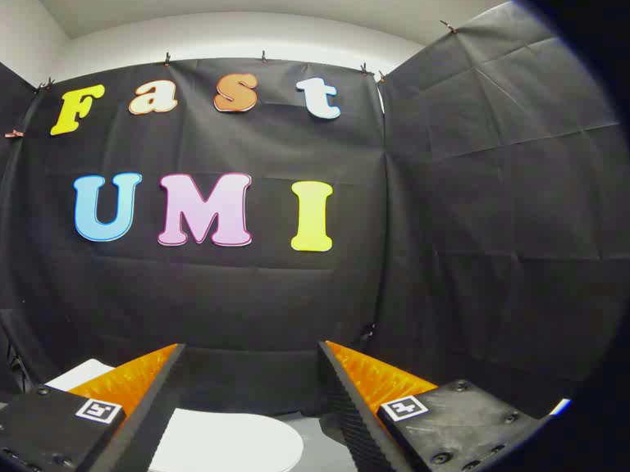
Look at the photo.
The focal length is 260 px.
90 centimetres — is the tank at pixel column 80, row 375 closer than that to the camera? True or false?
True
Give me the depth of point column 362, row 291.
Around 106.2 centimetres
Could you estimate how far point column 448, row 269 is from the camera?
Around 83.9 centimetres
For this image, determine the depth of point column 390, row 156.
Around 109.0 centimetres
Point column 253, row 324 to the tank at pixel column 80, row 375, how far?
Around 67.1 centimetres
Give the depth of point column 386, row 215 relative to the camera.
Around 109.9 centimetres
